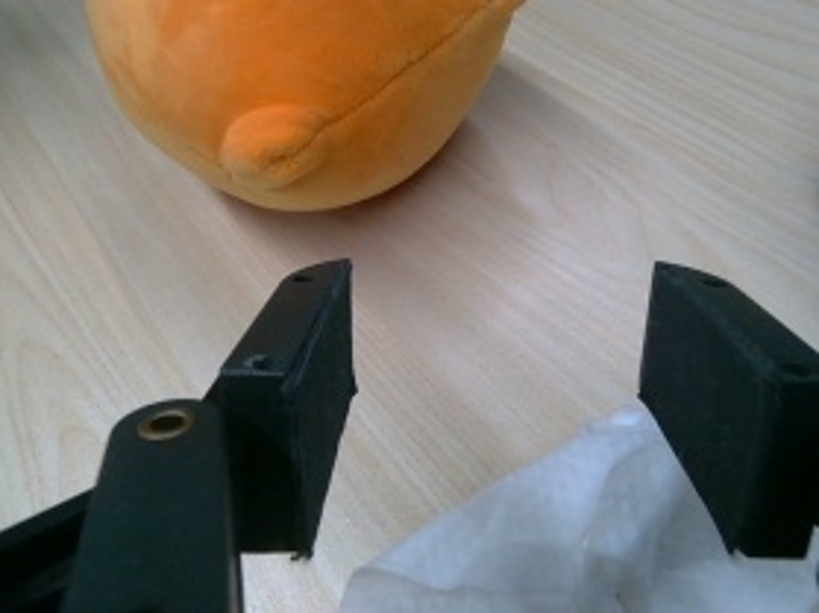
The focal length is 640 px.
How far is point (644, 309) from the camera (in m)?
0.19
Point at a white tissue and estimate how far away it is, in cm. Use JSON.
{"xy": [585, 535], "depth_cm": 12.0}
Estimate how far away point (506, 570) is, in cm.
14.3
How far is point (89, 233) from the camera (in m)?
0.24
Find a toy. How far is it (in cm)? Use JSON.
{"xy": [300, 24], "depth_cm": 16.7}
